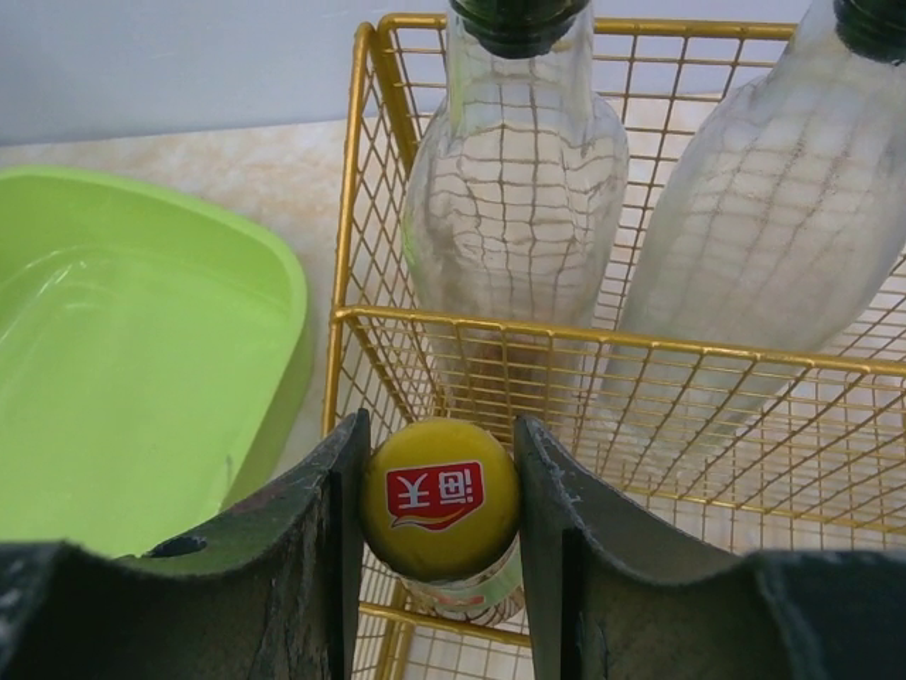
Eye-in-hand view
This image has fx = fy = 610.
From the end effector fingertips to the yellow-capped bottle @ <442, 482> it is 0.035 metres.
